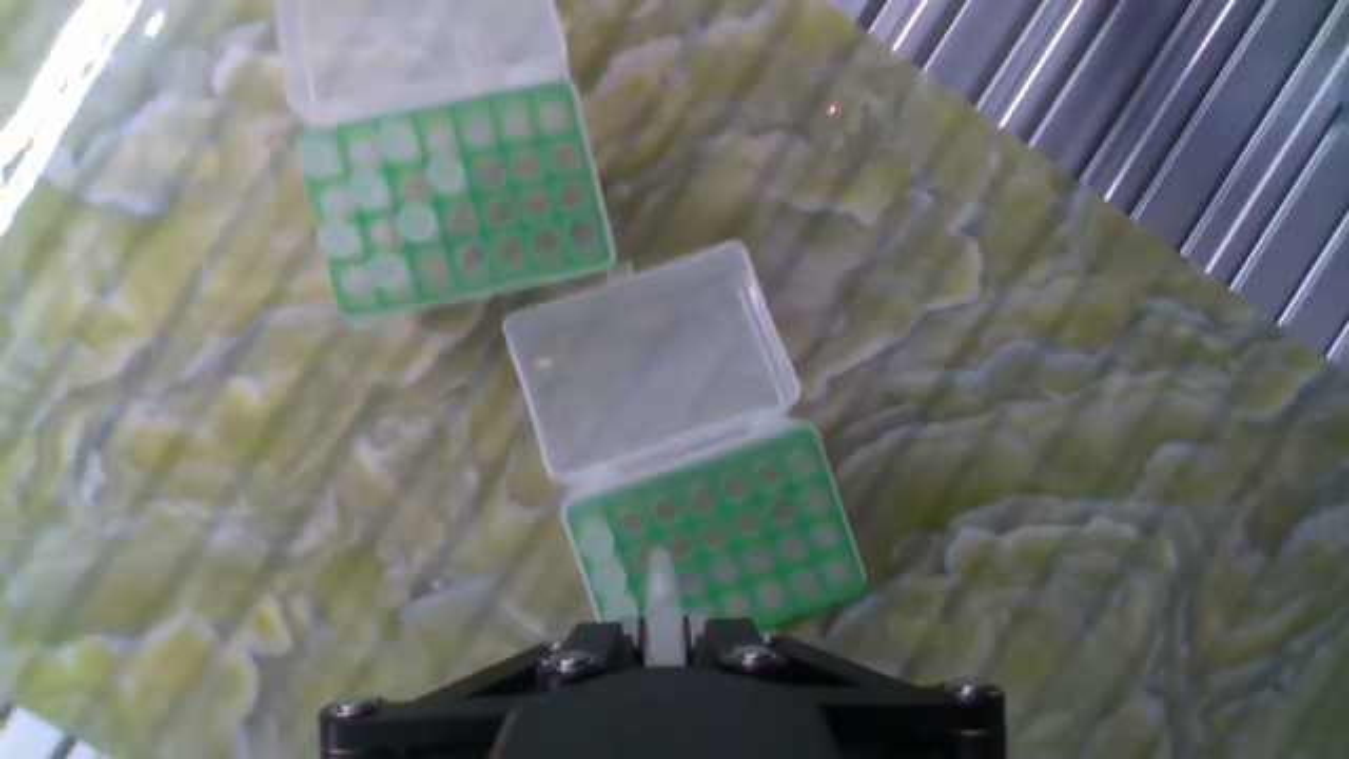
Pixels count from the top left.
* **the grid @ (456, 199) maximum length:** 12.1cm
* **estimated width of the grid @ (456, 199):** 8.2cm
